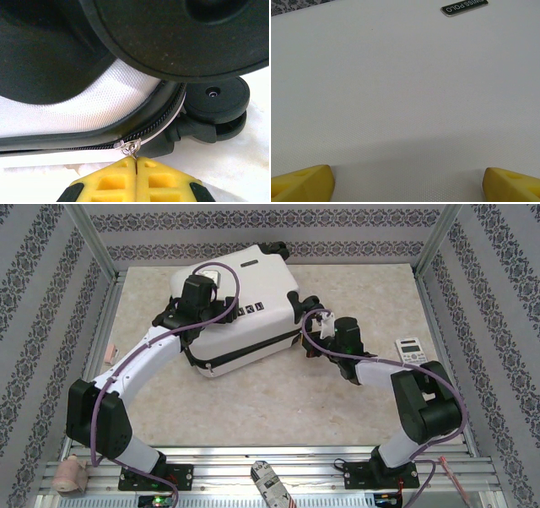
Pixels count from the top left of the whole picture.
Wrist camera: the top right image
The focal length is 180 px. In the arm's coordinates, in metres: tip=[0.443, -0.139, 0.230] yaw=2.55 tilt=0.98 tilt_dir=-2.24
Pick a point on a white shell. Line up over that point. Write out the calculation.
White shell: pixel (408, 90)
Going straight down, the gripper lands at: (404, 179)
Gap right in the picture: about 0.002 m
Gap up in the picture: about 0.058 m
Picture right, in the arm's axes = (cos(yaw), sin(yaw)) = (cos(2.55), sin(2.55)) = (-0.830, 0.558)
Picture up, in the arm's axes = (-sin(yaw), cos(yaw)) = (-0.558, -0.830)
Move = gap right * picture right + gap up * picture up = 0.002 * (-0.830, 0.558) + 0.058 * (-0.558, -0.830) = (-0.034, -0.047) m
Target = tip + move = (0.443, -0.139) + (-0.034, -0.047) = (0.409, -0.186) m
Distance to move = sqrt((-0.034)^2 + (-0.047)^2) = 0.058 m
Lined up before the move (within 0.02 m)? 0.058 >= 0.02, so no
